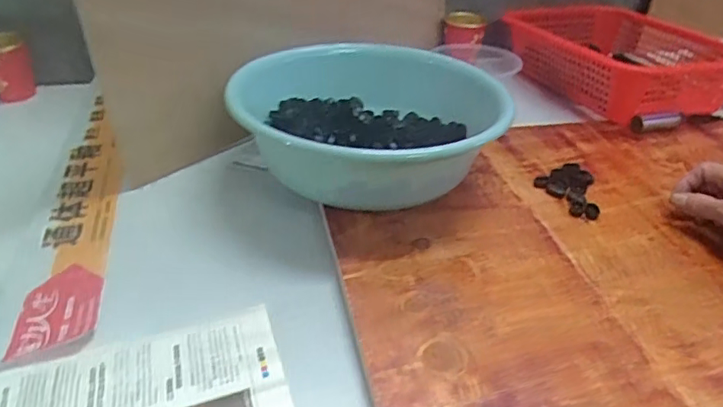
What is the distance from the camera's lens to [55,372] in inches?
16.26

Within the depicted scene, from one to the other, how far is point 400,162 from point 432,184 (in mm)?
61

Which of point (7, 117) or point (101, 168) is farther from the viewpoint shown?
point (7, 117)

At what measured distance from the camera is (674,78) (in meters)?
0.751

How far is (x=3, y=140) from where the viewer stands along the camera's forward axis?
0.829m

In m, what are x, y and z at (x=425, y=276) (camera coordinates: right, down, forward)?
(0.057, 0.066, 0.501)

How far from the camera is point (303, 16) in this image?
2.142 feet

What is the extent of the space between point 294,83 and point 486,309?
1.234 ft

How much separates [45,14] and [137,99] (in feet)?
0.981

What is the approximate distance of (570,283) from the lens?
0.505 metres

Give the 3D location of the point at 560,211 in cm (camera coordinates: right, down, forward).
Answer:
(21.3, 0.9, 59.9)

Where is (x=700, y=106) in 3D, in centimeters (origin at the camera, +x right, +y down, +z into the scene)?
(48.3, -13.9, 79.4)

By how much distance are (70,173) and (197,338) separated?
325 millimetres

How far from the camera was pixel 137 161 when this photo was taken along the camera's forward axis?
0.671 metres

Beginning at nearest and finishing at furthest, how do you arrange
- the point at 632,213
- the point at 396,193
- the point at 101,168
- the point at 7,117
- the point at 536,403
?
the point at 536,403
the point at 396,193
the point at 632,213
the point at 101,168
the point at 7,117

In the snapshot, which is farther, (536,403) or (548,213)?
(548,213)

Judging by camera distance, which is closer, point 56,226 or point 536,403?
point 536,403

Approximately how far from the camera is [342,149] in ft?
1.572

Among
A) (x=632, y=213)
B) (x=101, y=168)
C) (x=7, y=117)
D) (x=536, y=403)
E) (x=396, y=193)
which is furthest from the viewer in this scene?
(x=7, y=117)

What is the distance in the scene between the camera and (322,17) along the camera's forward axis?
69.7cm

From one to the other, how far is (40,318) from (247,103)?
29.3 centimetres

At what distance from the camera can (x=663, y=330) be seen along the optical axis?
1.514 ft

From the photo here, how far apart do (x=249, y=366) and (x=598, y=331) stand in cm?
28.3
